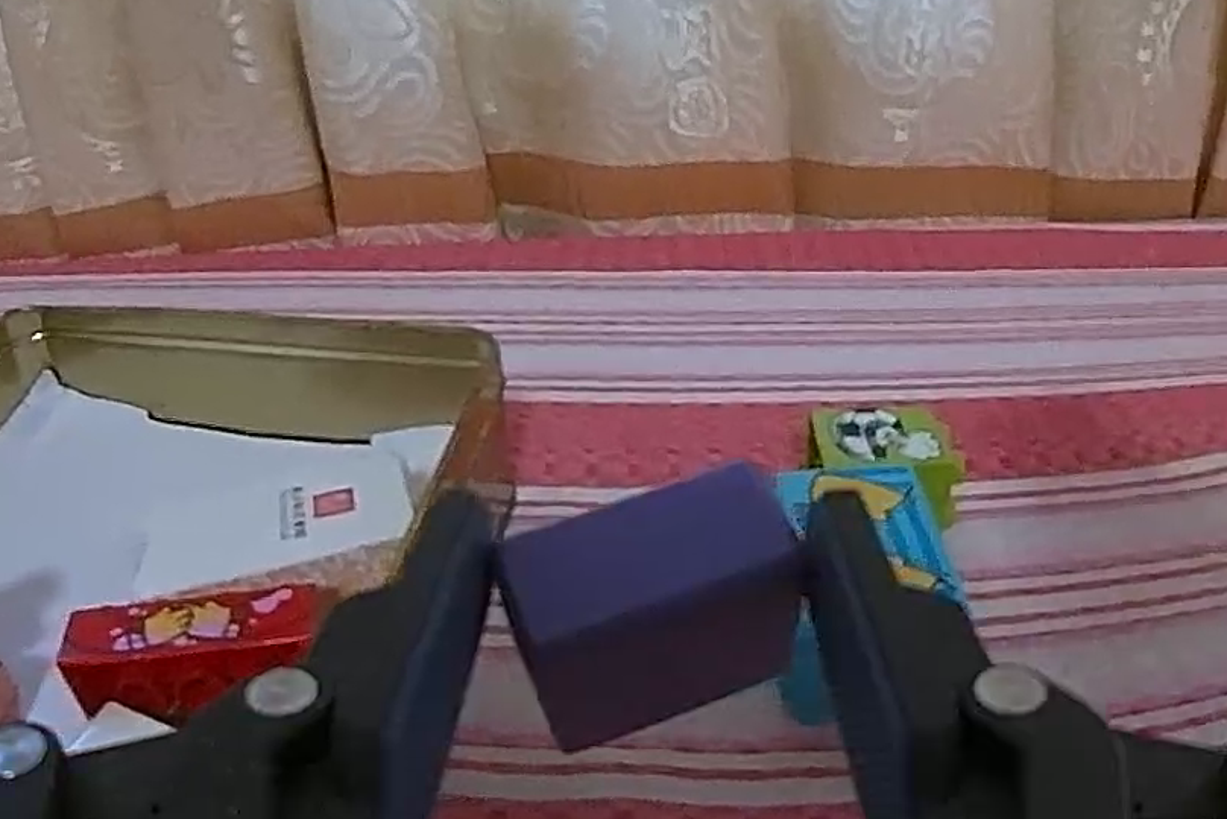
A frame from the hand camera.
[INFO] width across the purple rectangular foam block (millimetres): 36
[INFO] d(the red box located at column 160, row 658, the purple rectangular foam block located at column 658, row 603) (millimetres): 129
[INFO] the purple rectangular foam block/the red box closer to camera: purple rectangular foam block
